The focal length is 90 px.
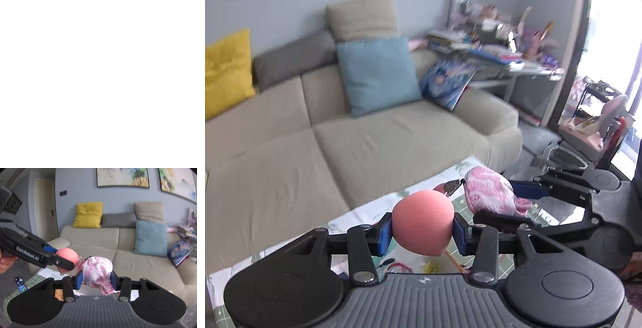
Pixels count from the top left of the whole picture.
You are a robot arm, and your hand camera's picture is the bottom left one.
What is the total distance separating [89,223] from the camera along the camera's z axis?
4.165 feet

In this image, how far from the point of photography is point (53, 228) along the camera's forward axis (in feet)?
9.29

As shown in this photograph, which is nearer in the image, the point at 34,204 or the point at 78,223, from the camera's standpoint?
the point at 78,223

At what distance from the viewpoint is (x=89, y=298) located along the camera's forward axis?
0.06 metres

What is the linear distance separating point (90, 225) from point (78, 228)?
210 mm

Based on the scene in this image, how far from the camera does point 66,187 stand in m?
1.31

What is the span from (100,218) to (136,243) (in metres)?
0.62

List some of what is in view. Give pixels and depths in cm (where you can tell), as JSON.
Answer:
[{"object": "ball", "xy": [69, 253], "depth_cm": 18.7}, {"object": "green grid mat", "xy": [35, 279], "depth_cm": 66.7}, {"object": "pink patterned satin pouch", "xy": [98, 272], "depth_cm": 13.1}, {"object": "phone", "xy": [20, 284]}]

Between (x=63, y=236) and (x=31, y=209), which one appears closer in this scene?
(x=63, y=236)

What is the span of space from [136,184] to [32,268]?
5.761 ft

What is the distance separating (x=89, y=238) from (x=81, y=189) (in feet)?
2.79

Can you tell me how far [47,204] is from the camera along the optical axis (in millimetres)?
2346

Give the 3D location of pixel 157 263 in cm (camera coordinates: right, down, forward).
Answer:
(60.2, 12.8, 78.6)

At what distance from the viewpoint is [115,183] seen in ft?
3.39

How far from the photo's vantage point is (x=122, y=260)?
906mm

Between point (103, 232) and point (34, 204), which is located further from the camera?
point (34, 204)

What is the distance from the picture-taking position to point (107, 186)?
3.660 feet

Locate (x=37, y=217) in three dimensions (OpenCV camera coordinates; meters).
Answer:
(-1.713, -0.961, 2.096)
